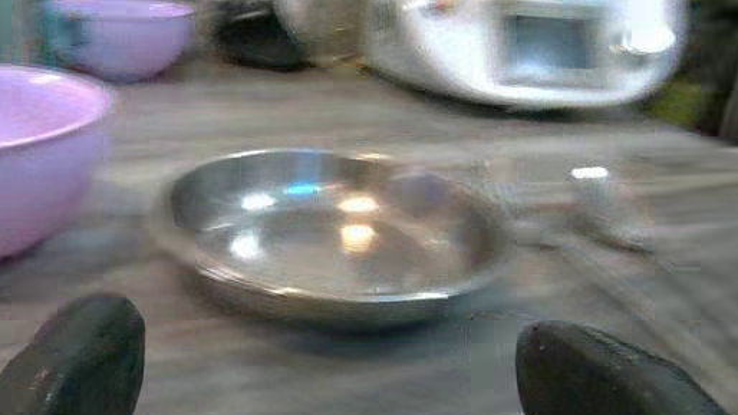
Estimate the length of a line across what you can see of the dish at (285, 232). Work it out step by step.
Physical size ≈ 14.5 cm
Endpoints: (150, 215), (505, 260)
Size in the image = √((505 - 150)² + (260 - 215)²) = 358 px
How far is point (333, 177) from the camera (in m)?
0.308
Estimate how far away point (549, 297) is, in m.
0.264
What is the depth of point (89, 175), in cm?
25.1
